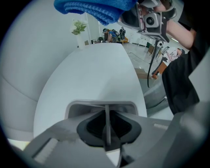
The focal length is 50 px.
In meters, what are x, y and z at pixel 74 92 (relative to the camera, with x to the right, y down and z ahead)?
(-0.123, 0.029, 0.168)

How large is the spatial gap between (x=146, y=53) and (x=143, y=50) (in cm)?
49.5

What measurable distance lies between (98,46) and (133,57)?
2479 mm

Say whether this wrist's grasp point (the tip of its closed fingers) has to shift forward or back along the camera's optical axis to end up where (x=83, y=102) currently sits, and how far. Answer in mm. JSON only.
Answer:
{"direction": "back", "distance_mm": 23}

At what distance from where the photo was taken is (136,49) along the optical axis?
2902 mm

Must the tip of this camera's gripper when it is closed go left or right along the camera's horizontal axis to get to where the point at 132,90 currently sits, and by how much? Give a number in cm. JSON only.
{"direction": "right", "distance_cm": 8.3}

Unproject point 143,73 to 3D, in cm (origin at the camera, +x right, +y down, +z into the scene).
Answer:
(93.9, -30.6, 108.9)

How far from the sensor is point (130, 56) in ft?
7.188

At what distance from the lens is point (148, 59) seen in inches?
83.58

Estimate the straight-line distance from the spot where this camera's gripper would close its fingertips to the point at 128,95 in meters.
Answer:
0.077

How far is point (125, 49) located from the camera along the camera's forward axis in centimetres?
273.9

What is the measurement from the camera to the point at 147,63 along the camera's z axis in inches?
74.01

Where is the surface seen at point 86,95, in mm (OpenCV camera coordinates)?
(-68, 35, 158)

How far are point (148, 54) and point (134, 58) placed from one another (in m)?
1.610

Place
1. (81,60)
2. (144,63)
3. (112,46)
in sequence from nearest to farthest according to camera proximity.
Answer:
1. (81,60)
2. (112,46)
3. (144,63)

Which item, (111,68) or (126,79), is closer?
(126,79)

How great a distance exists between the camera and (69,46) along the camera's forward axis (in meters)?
0.535

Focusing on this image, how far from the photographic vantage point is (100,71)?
0.222 metres

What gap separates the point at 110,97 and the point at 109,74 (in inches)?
3.89

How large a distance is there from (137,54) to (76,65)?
3315 mm

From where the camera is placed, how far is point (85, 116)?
70mm

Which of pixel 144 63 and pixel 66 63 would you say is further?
pixel 144 63

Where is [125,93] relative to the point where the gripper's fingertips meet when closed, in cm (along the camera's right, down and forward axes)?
(5.2, -2.7, 4.5)

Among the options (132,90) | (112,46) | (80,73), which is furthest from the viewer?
(112,46)

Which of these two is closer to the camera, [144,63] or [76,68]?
[76,68]

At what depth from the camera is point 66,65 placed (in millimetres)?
297

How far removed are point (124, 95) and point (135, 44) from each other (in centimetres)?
594.3
